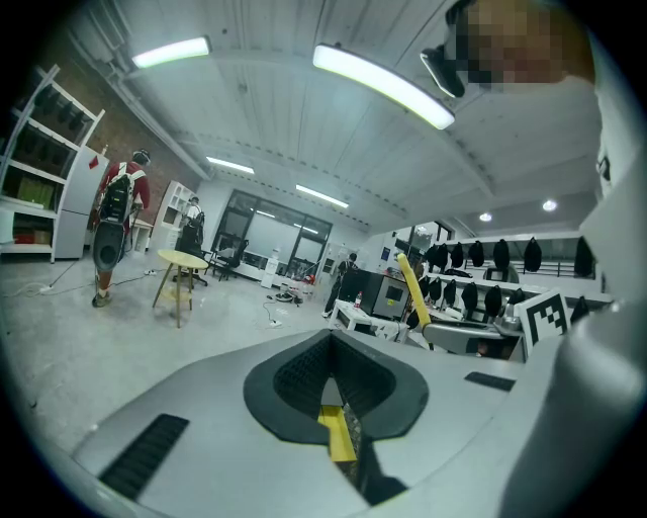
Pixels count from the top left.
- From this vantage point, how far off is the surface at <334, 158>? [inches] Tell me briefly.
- The surface at <334, 158> lies at roughly 91.5 in from the camera.
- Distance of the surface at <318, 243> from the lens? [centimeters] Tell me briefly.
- The surface at <318, 243> has a depth from the camera of 485.3 cm.
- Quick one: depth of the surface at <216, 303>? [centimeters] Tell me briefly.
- The z-distance from the camera to the surface at <216, 303> is 208.0 cm.
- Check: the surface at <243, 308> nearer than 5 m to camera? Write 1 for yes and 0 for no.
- 1
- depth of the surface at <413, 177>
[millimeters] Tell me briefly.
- Relative to the camera, the surface at <413, 177> sits at a depth of 2074 mm.
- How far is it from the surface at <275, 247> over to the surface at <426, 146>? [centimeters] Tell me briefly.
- As the crow flies, the surface at <275, 247> to the surface at <426, 146> is 438.7 cm.
